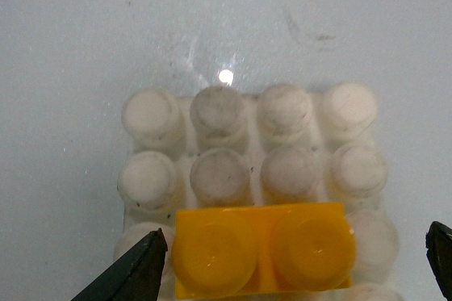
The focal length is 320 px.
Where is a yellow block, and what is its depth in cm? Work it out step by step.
Position in the image: (282, 248)
Endpoints: (172, 255), (354, 245)
Size in pixels = sqrt((354 - 172)^2 + (255 - 245)^2) = 182 px
Actual size: about 5.9 cm
Distance = focal length * actual size / size in pixels = 320 * 5.9 / 182 = 10.4 cm
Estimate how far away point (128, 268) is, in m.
0.080
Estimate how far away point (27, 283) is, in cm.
16.6
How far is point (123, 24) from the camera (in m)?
0.211
